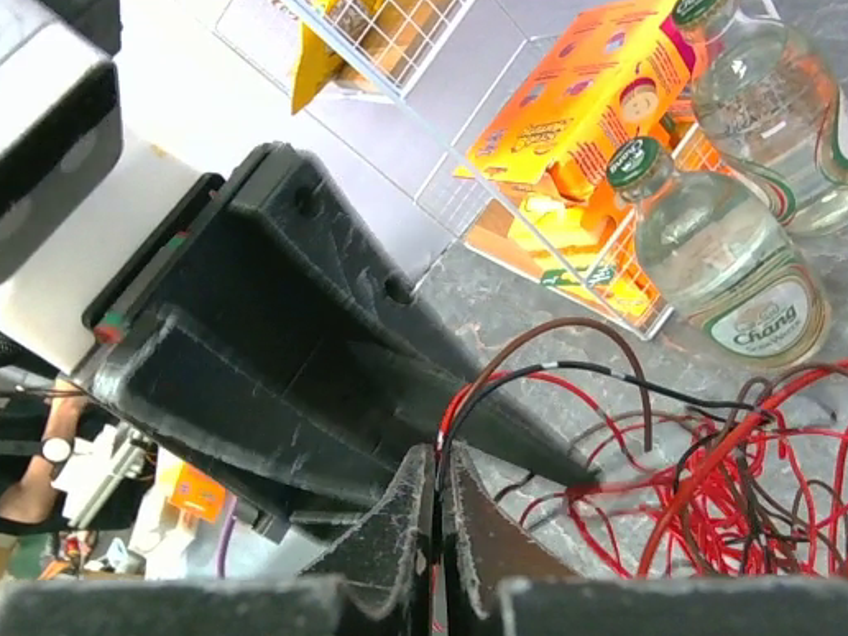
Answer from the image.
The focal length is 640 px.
To slide the orange carton at <610, 78> toward the centre of the photo, which side of it should I push, right or left?
[1] right [2] left
Answer: [1]
Which side of the bottle at <771, 107> is its far side from the gripper, right or left, as the camera sees it?
[1] left [2] right
Answer: [2]
Would panning the wrist camera slightly left bring the bottle at <771, 107> nearer the image centre?
[1] yes [2] no
Answer: [2]
If the orange carton at <610, 78> were pushed directly toward the centre of the photo, which way would it move in the image, right or left?
[1] right [2] left
Answer: [2]
